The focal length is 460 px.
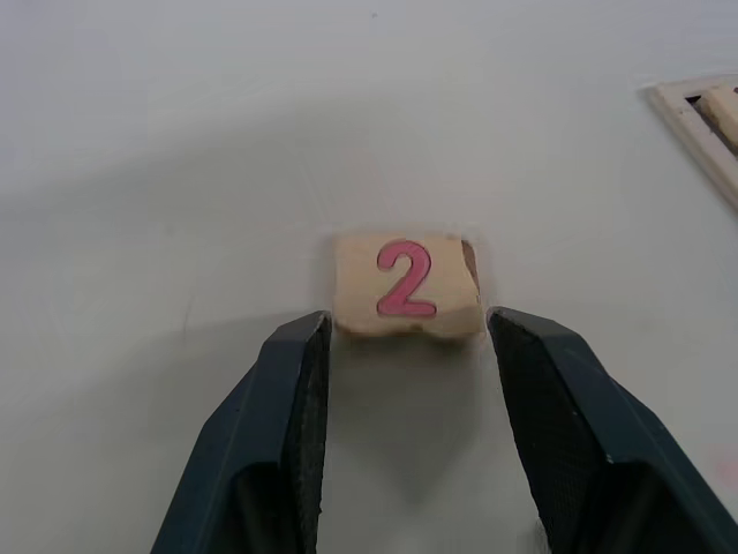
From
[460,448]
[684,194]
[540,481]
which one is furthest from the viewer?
[684,194]

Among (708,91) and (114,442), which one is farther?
(708,91)

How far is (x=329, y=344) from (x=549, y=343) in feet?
0.16

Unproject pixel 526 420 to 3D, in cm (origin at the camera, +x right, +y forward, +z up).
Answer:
(2.7, 7.9, -2.5)

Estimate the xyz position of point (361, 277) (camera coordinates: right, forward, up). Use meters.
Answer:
(-0.002, 0.111, 0.000)

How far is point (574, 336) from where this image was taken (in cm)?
7.6

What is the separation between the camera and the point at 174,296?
107 mm

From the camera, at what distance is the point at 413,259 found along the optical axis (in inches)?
4.47

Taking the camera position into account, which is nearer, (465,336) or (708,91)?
(465,336)

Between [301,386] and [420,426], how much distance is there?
0.04m

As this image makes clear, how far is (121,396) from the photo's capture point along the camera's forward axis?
9.5 centimetres

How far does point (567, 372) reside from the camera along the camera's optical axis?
0.07 meters

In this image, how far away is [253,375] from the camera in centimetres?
6.8

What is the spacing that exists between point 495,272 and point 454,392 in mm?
33

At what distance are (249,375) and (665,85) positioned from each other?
173 millimetres

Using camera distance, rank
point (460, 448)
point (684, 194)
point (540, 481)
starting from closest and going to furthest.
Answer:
1. point (540, 481)
2. point (460, 448)
3. point (684, 194)

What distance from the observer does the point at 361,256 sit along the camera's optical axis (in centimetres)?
11.4

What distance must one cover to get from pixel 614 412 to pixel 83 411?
0.321 feet

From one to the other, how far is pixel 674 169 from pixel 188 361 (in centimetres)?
15.1

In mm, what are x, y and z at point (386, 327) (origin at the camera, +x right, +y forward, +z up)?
(4, 104, -12)

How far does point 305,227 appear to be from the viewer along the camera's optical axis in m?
0.12

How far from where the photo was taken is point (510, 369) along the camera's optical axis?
0.09 metres
